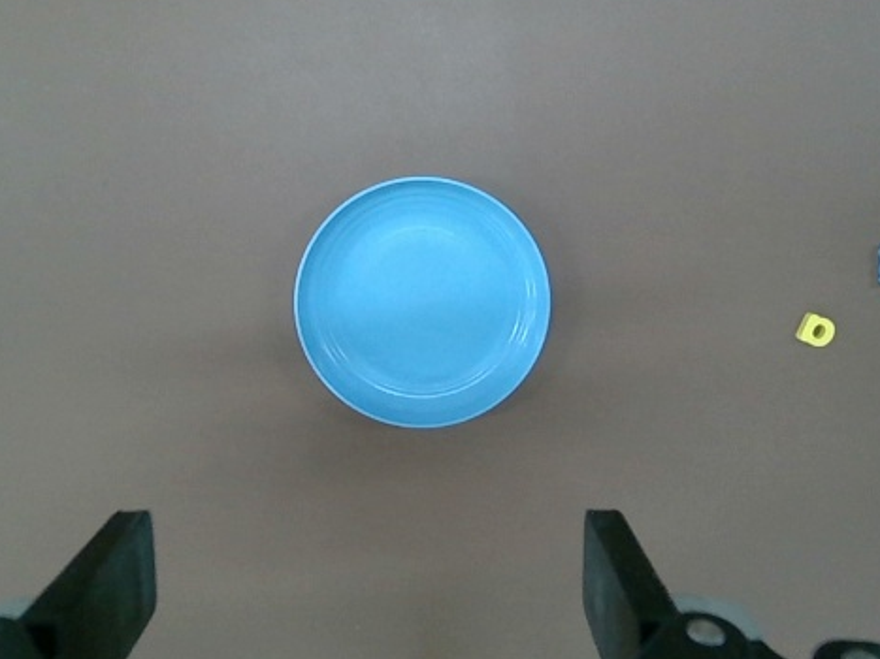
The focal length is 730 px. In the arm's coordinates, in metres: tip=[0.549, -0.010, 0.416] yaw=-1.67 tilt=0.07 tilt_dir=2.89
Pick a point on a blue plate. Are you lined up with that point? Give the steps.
Blue plate: pixel (423, 302)
Spot straight below the gripper: (409, 249)
Offset right in the picture ≈ 0.009 m
Offset up in the picture ≈ -0.043 m
Picture right, in the arm's axes = (cos(yaw), sin(yaw)) = (cos(-1.67), sin(-1.67)) = (-0.099, -0.995)
Picture up, in the arm's axes = (-sin(yaw), cos(yaw)) = (0.995, -0.099)
Move = offset right × picture right + offset up × picture up = 0.009 × (-0.099, -0.995) + (-0.043) × (0.995, -0.099) = (-0.044, -0.005) m
Target = tip + move = (0.549, -0.010) + (-0.044, -0.005) = (0.505, -0.015) m
Length of the move = √((-0.044)² + (-0.005)²) = 0.044 m
Lined up (within 0.02 m)? 0.044 ≥ 0.02, so no
